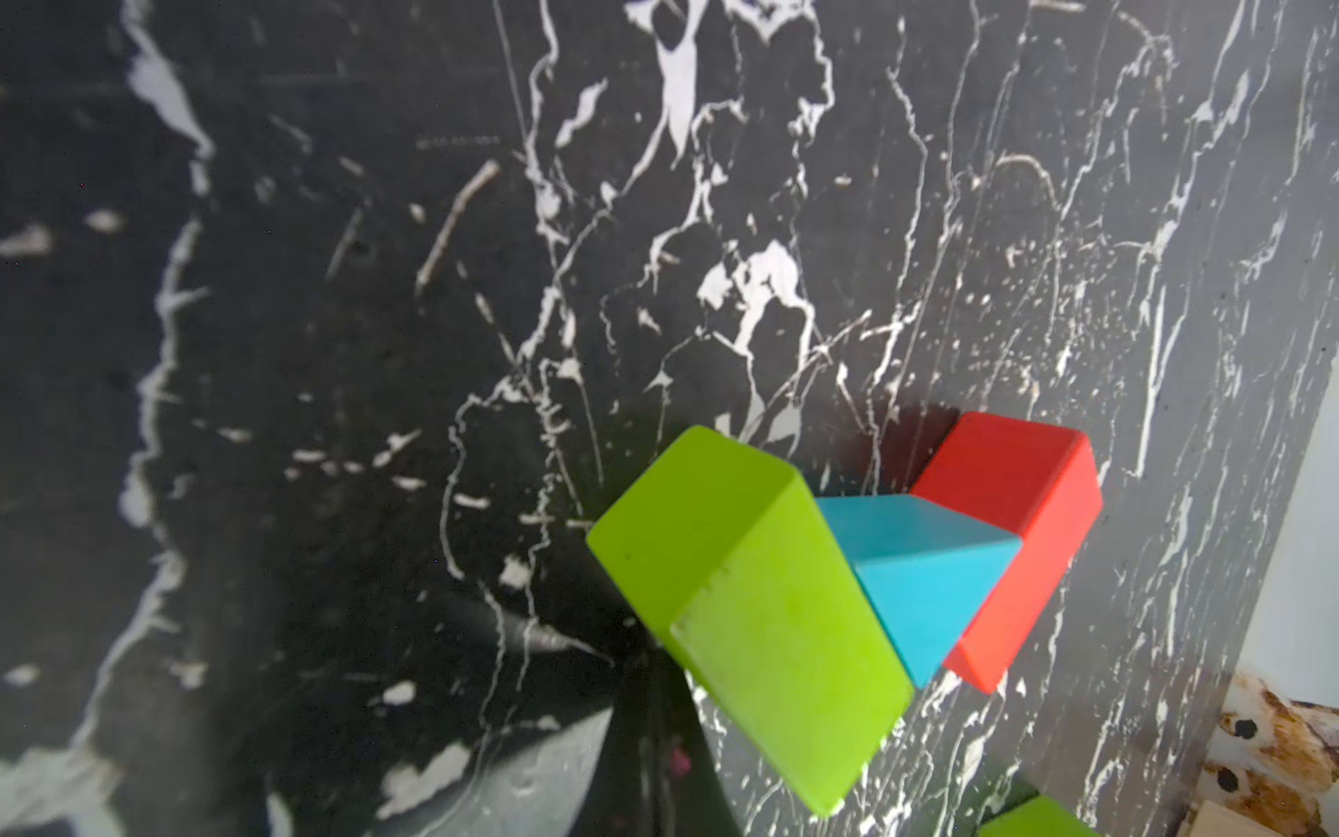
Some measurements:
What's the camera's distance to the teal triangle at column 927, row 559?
About 0.085 meters.

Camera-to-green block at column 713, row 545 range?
The camera is 0.067 meters from the green block at column 713, row 545.

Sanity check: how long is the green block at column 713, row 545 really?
I'd guess 0.061 meters.

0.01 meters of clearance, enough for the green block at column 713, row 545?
no

